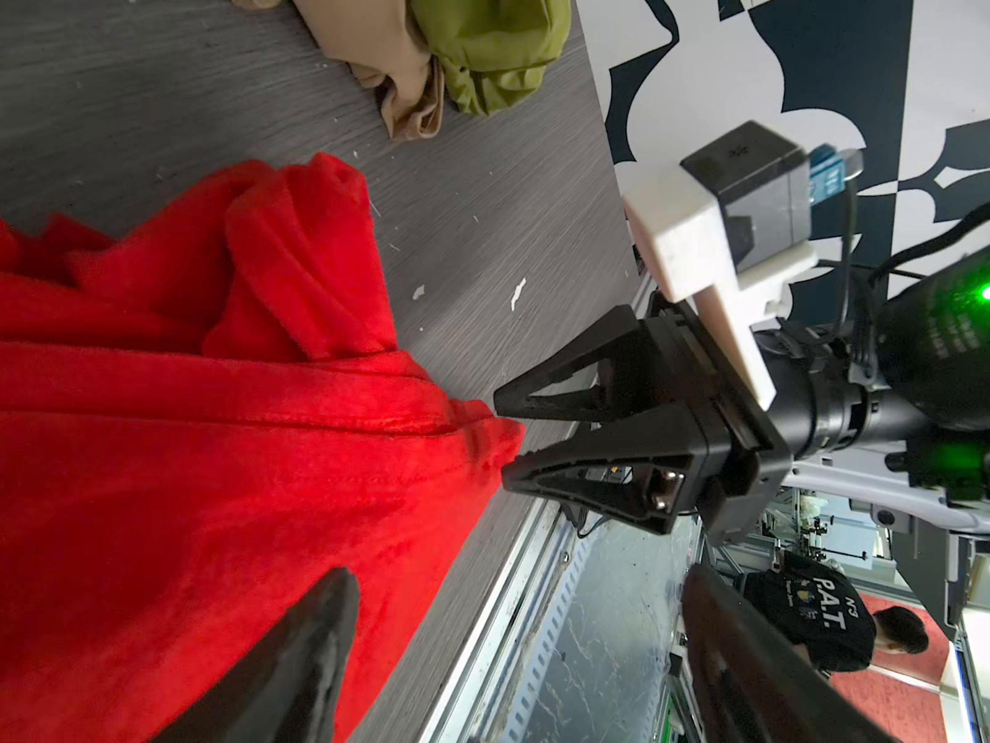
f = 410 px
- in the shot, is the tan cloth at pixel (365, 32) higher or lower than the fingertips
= higher
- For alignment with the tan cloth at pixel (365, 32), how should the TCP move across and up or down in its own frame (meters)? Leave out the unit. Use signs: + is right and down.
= [-0.07, -0.13]
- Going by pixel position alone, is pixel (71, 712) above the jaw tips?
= no
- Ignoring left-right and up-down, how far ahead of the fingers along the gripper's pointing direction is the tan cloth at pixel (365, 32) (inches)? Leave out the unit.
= 7
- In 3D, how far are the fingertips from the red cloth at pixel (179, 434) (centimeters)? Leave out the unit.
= 11
